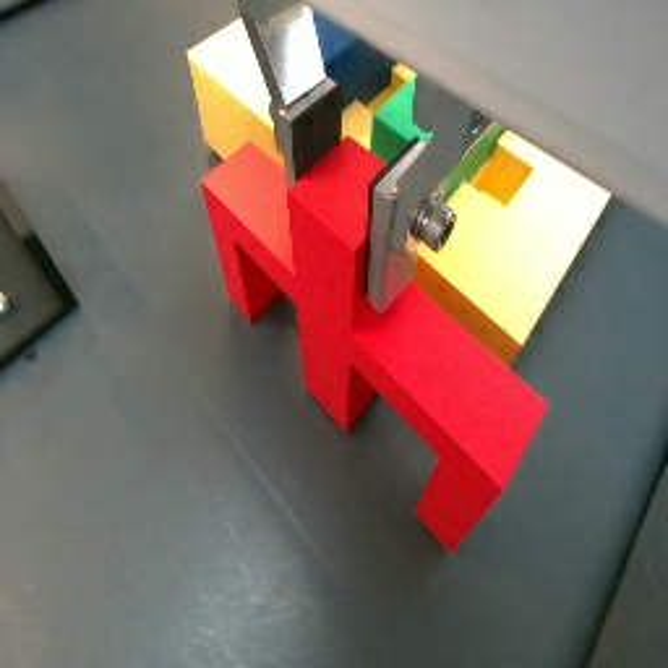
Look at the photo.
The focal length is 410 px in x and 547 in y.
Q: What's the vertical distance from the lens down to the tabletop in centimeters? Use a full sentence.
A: The lens's height over the tabletop is 20 cm.
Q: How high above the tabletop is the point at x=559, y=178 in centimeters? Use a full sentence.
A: The point at x=559, y=178 is 5 cm above the tabletop.
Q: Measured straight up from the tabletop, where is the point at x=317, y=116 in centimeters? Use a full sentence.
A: The point at x=317, y=116 is 11 cm above the tabletop.
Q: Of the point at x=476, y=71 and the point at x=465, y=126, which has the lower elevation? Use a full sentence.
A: The one that's lower is the point at x=465, y=126.
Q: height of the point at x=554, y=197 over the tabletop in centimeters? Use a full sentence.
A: Relative to the tabletop, the height of the point at x=554, y=197 is 5 cm.
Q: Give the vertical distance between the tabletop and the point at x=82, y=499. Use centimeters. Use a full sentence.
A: The point at x=82, y=499 is 0 cm above the tabletop.
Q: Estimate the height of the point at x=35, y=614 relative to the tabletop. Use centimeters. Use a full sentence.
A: Relative to the tabletop, the height of the point at x=35, y=614 is 0 cm.
